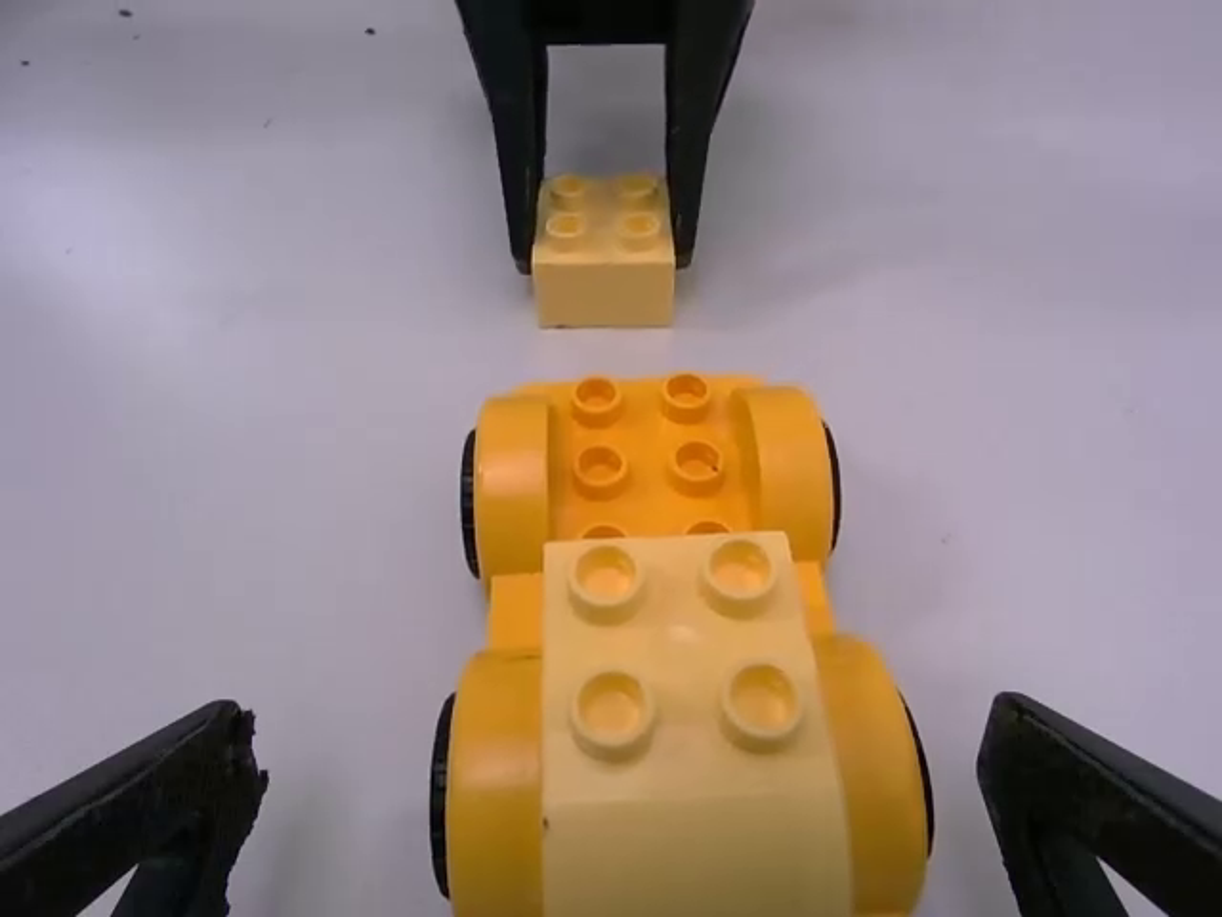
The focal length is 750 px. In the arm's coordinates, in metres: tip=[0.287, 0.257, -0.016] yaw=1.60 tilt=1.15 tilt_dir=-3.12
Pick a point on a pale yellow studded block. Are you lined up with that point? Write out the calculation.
Pale yellow studded block: at (669, 640)
Spot straight below the gripper: (618, 742)
Error right in the image ≈ 0.005 m
Error up in the image ≈ 0.008 m
Image right, in the arm's axes = (cos(yaw), sin(yaw)) = (cos(1.60), sin(1.60)) = (-0.029, 1.000)
Image up, in the arm's axes = (-sin(yaw), cos(yaw)) = (-1.000, -0.029)
Move = error right × image right + error up × image up = 0.005 × (-0.029, 1.000) + 0.008 × (-1.000, -0.029) = (-0.008, 0.005) m
New position = tip + move = (0.287, 0.257) + (-0.008, 0.005) = (0.279, 0.262) m
Distance to move = √((-0.008)² + 0.005²) = 0.009 m
Lined up (within 0.02 m)? 0.009 < 0.02, so yes
